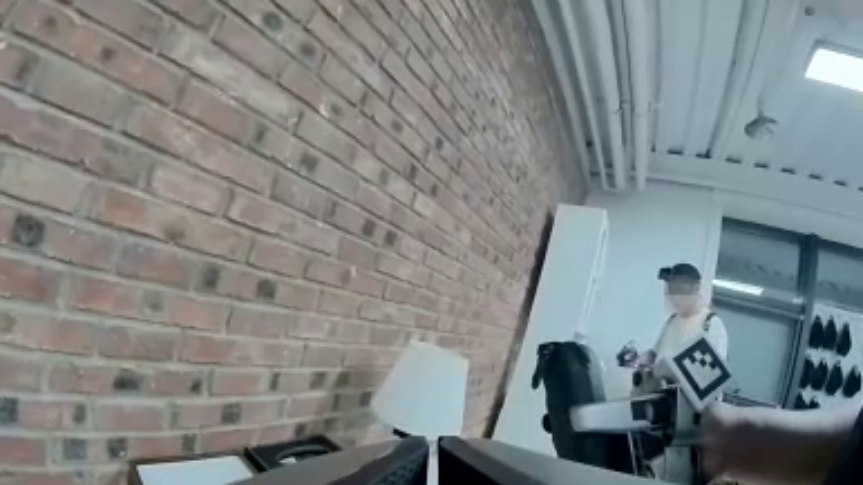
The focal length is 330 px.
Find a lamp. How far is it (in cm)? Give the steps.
Location: (419, 398)
Opposite edges: (382, 386), (465, 392)
Apparent span = √((465 − 382)² + (392 − 386)²) = 83 px
True span ≈ 18.5 cm
Depth = focal length × true span / apparent span = 330 × 18.5 / 83 = 73.6 cm
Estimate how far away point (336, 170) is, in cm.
64.1
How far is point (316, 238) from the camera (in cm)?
63.4
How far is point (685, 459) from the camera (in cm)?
26.5
